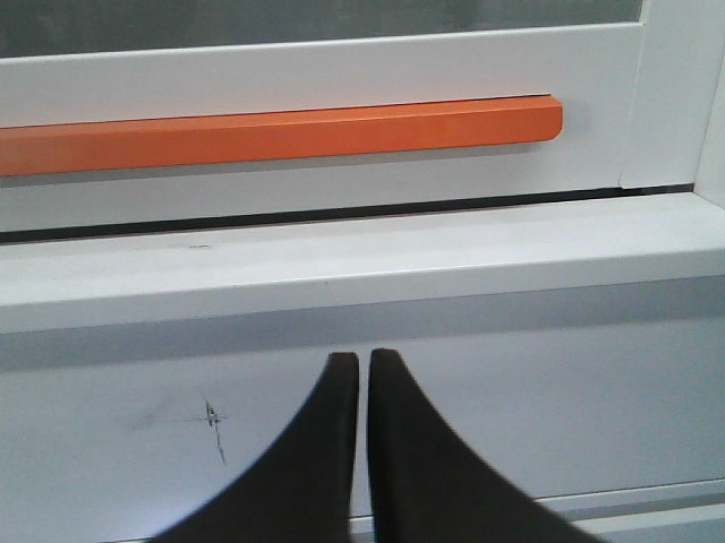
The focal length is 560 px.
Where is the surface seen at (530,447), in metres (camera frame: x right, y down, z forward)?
(0.117, 0.137, 0.396)

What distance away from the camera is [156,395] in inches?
13.77

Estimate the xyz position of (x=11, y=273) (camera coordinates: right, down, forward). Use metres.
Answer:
(-0.198, 0.011, 0.317)

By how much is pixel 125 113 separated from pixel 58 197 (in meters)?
0.067

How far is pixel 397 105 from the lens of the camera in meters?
0.336

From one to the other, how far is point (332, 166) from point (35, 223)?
0.185 meters

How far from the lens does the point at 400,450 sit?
0.252 ft

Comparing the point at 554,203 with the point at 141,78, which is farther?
the point at 554,203

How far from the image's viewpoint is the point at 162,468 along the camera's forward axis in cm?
37.6

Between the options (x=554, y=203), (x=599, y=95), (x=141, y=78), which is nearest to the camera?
(x=141, y=78)

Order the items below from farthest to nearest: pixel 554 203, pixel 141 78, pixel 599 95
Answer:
pixel 554 203, pixel 599 95, pixel 141 78

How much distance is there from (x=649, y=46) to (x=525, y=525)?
0.346 meters

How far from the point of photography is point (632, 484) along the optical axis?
1.416ft

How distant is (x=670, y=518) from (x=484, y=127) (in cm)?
29.9

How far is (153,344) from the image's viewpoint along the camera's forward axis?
0.333 meters

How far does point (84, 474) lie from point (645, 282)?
0.379 m

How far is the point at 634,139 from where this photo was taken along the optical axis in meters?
0.362

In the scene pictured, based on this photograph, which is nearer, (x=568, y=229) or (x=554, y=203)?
(x=568, y=229)

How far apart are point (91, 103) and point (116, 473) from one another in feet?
0.782

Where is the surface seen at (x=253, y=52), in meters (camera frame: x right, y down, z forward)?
(-0.061, -0.111, 0.310)

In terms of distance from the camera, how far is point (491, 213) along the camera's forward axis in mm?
368

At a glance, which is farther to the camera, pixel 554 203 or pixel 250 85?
pixel 554 203

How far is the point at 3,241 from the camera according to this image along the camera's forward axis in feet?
1.150
